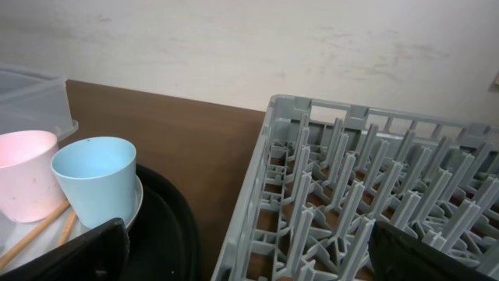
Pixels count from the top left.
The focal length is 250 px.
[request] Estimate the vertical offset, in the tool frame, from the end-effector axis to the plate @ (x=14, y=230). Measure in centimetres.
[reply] 13.5 centimetres down
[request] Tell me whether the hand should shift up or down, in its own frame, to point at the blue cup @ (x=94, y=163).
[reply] down
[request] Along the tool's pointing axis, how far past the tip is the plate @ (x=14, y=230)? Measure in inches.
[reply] 5.4 inches
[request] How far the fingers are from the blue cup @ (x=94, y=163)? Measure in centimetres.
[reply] 27.9 centimetres
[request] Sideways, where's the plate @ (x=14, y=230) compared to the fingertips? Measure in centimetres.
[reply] 25.7 centimetres left
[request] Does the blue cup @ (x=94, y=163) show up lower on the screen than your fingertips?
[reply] no
